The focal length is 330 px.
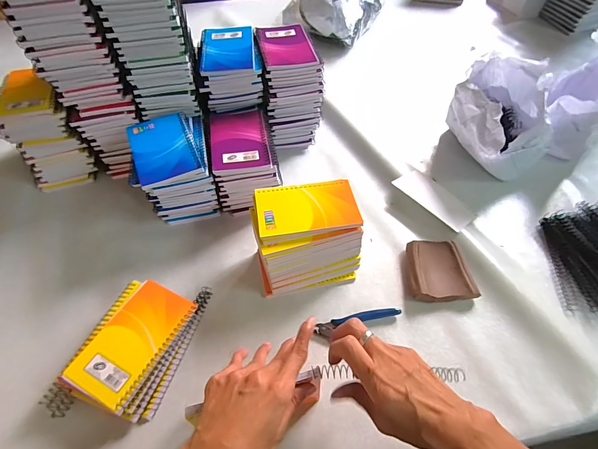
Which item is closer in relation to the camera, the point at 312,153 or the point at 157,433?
the point at 157,433

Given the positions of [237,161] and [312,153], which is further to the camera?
[312,153]

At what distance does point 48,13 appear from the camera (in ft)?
1.340

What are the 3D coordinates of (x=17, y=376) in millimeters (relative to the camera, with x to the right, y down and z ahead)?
(-337, 182, 401)

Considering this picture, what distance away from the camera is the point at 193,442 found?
262mm

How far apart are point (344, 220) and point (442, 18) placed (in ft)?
3.322

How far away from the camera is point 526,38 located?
3.301 ft

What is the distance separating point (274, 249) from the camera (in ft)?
1.350

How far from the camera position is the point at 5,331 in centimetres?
43.0

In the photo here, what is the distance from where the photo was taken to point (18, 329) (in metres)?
0.432

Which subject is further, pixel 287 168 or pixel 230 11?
pixel 230 11

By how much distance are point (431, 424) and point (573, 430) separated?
231mm

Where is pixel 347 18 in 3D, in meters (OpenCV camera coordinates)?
(0.122, -0.514, 0.835)

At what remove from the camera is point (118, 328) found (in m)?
0.396

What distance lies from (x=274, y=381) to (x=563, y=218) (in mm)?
527

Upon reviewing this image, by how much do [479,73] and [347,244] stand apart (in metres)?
0.449

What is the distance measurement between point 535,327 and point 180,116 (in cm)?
57.4

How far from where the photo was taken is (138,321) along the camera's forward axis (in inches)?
15.59

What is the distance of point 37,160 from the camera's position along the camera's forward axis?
55.5cm

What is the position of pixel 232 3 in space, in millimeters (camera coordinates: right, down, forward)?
(-211, -700, 1060)

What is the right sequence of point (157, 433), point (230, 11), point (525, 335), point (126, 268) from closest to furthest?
point (157, 433) < point (525, 335) < point (126, 268) < point (230, 11)

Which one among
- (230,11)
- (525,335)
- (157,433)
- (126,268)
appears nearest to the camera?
(157,433)

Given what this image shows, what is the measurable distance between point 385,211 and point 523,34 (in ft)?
2.909
